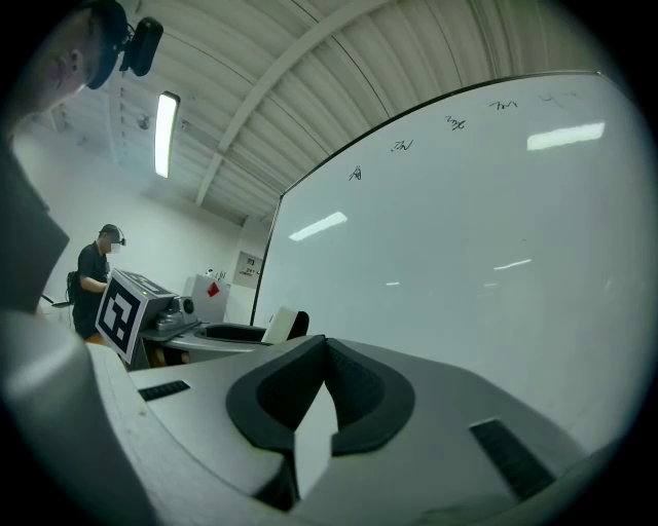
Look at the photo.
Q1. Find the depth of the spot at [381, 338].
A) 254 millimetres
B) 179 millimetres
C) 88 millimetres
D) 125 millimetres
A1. B)

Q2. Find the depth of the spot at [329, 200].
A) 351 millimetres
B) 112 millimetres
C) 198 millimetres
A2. A)

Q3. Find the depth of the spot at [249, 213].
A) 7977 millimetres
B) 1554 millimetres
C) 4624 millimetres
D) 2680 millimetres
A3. D)

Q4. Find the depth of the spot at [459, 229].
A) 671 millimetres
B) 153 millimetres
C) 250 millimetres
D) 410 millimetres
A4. B)

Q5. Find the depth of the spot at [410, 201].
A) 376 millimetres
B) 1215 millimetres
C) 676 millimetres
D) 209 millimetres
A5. D)

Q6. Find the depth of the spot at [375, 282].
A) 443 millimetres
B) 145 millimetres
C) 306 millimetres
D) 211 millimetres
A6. D)

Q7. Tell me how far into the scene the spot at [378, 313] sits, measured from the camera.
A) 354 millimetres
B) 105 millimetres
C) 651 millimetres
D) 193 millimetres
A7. D)

